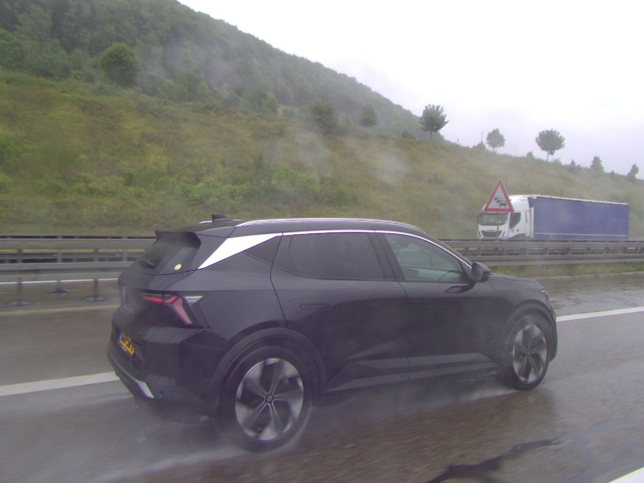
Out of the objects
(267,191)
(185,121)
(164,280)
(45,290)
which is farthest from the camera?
(185,121)

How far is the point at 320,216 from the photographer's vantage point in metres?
40.8

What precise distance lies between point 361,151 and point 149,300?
2473 inches

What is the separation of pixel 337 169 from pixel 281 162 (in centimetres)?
837

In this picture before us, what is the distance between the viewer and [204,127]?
175 ft

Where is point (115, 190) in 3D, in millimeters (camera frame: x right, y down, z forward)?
(-14620, -3426, 34039)

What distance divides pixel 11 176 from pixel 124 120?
59.7 ft

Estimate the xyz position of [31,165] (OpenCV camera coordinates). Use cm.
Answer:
(-2027, -511, 3320)

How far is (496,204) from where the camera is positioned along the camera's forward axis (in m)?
16.0

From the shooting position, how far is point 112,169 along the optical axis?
3757 cm

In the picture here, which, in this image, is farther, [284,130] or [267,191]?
[284,130]

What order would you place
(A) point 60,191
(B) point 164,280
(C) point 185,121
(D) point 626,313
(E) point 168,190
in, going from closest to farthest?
(B) point 164,280 → (D) point 626,313 → (A) point 60,191 → (E) point 168,190 → (C) point 185,121

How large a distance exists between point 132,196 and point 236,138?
21.9 m

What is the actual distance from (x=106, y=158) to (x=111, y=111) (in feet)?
40.1

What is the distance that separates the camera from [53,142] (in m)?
35.3

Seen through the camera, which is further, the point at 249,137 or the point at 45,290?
the point at 249,137

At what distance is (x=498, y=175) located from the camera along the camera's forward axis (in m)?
16.0

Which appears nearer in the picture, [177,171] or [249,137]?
[177,171]

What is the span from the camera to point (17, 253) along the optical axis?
1008 centimetres

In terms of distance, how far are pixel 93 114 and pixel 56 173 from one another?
17.2m

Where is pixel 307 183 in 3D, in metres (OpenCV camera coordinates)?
(-1.39, -5.00, 44.38)

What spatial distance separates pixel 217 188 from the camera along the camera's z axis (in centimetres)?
3803

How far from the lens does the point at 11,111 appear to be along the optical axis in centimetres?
4126
